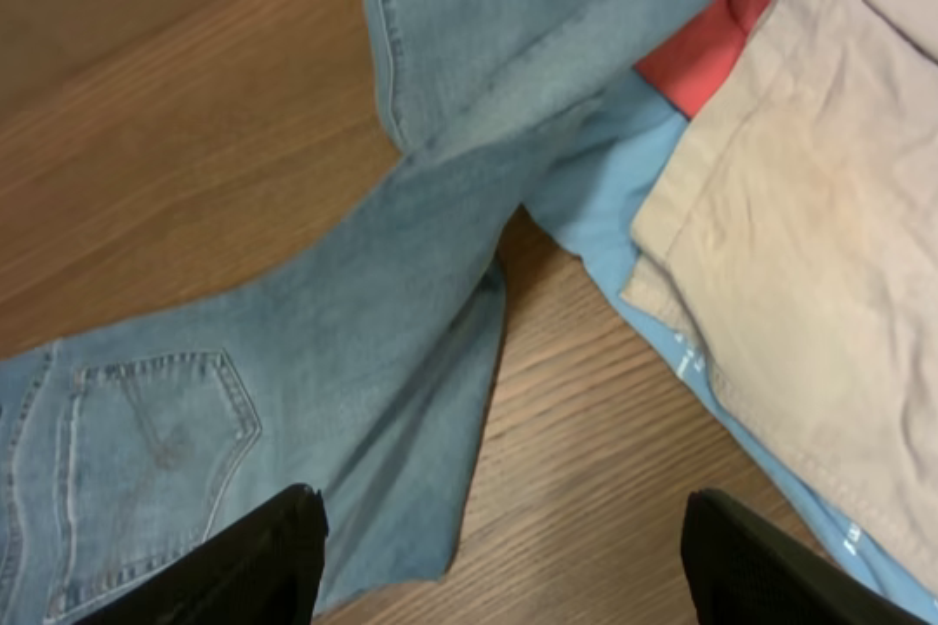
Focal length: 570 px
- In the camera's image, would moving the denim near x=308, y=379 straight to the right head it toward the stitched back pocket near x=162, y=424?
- no
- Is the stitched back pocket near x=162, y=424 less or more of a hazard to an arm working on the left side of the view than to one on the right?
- more
